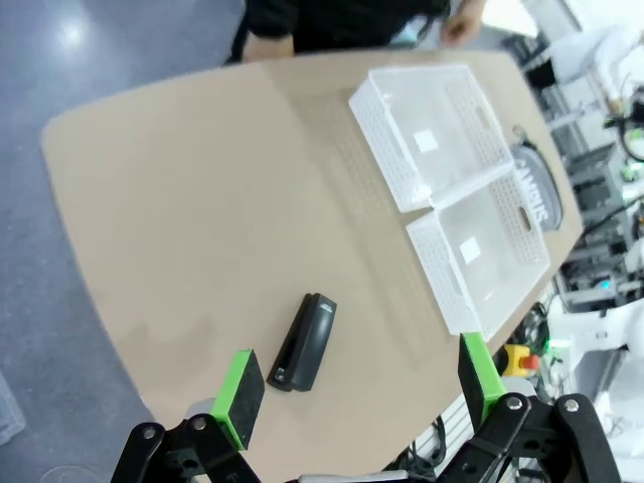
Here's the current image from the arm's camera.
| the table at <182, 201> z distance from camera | 39.2 centimeters |
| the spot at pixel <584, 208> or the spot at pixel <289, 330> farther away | the spot at pixel <584, 208> |
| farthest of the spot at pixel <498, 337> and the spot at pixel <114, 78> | the spot at pixel <114, 78> |
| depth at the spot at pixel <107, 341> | 104.4 centimeters |
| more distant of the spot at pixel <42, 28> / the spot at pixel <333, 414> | the spot at pixel <42, 28> |
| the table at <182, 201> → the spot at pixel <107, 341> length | 93.4 centimeters |
